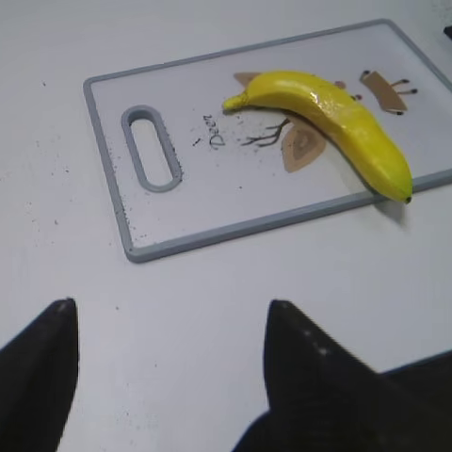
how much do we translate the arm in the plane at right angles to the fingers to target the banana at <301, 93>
124 mm to the right / 24 mm up
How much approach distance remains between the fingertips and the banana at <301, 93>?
About 339 mm
